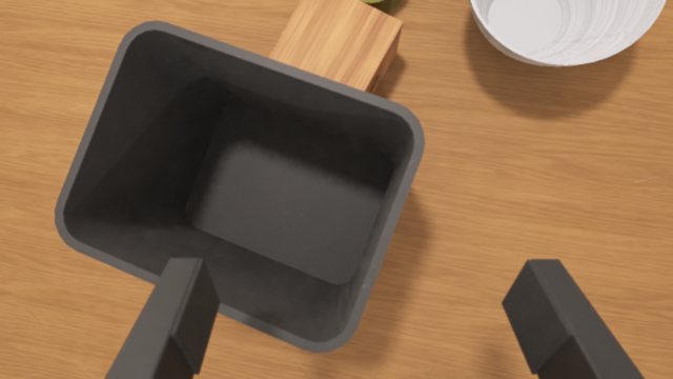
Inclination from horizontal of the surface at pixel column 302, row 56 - 0°
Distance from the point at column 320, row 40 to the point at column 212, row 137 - 0.114 metres
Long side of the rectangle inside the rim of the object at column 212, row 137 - 0.144 metres
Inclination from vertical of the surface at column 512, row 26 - 90°
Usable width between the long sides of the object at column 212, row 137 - 0.107 metres
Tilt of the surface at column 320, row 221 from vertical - 90°
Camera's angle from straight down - 6°
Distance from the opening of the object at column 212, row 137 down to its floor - 0.108 metres
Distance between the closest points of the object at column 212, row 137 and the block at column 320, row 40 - 0.009 metres
